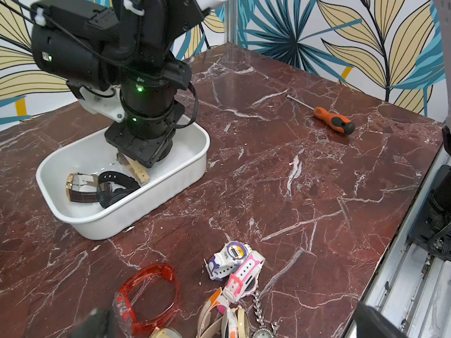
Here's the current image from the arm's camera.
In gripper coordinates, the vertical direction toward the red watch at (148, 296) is down.
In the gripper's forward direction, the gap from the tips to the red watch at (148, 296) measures 15.3 centimeters.
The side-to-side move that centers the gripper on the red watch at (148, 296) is 10.8 centimeters left.
